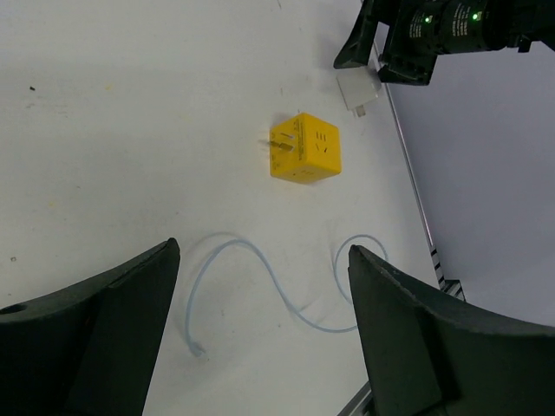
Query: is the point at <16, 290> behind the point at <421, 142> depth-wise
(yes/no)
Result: No
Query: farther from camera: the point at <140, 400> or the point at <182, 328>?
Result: It's the point at <182, 328>.
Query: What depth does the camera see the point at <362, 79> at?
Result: Estimated at 50 cm.
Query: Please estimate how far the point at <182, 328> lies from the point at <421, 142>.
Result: Estimated: 59 cm.
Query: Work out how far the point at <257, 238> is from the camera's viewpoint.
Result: I'd estimate 37 cm.
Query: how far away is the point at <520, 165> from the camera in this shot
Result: It's 58 cm away.
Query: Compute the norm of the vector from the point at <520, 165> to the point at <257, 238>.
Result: About 50 cm, straight-line.
